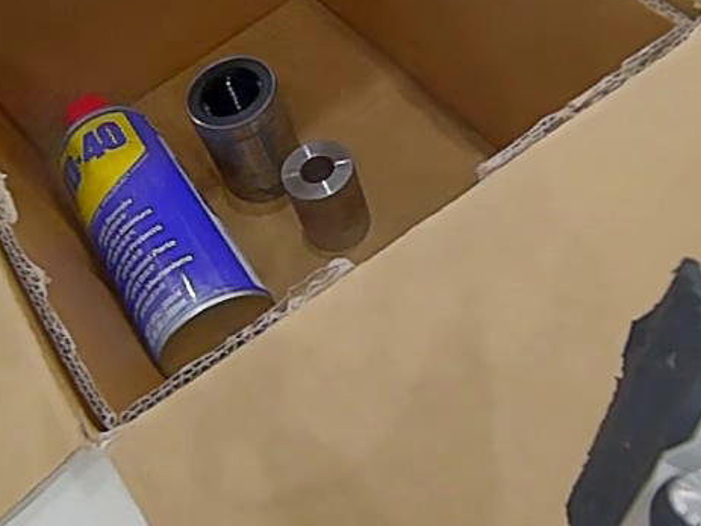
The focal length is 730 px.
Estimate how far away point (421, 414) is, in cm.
20.0
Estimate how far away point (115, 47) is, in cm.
45.7
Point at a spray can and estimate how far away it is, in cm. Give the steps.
Pixel: (182, 282)
Edges: (99, 255), (196, 189)
Size in pixels = sqrt((196 - 99)^2 + (255 - 189)^2) = 117 px
Physical size: about 5.9 cm
Distance = focal length * physical size / size in pixels = 730 * 5.9 / 117 = 36.8 cm
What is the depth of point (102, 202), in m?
0.378
